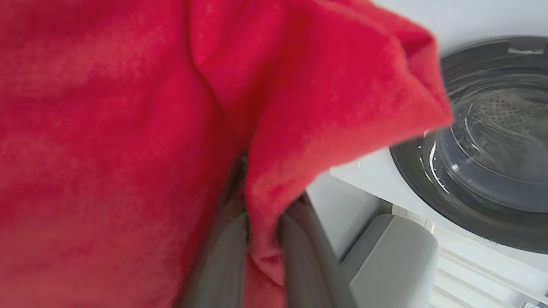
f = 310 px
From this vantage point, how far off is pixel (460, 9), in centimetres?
Close to 47.6 centimetres.
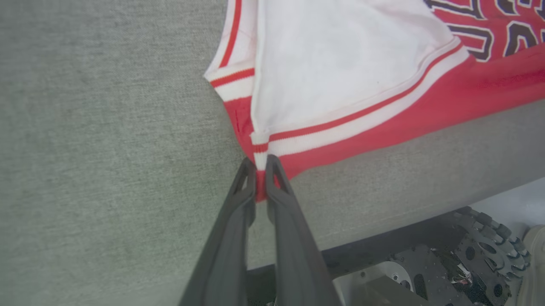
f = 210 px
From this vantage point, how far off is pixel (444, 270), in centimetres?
Close to 44.4 centimetres.
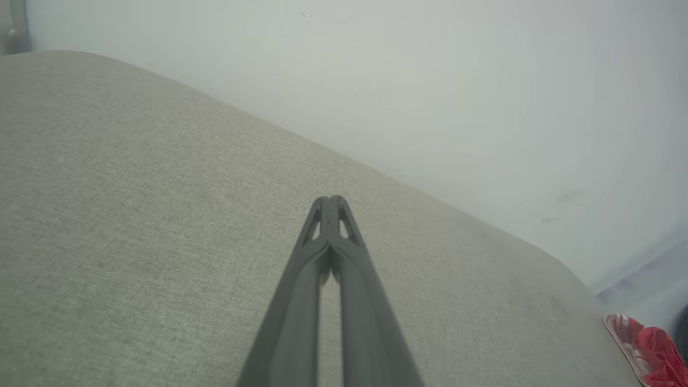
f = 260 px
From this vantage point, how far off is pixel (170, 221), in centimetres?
Close to 20.8 centimetres.
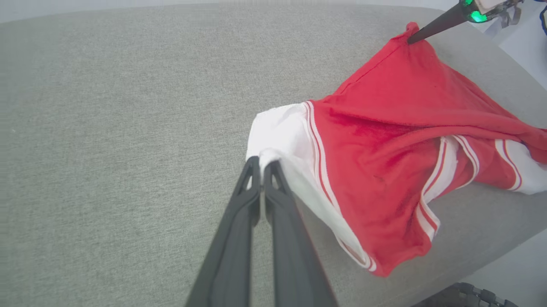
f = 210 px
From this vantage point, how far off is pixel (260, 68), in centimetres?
Close to 28.5 centimetres.
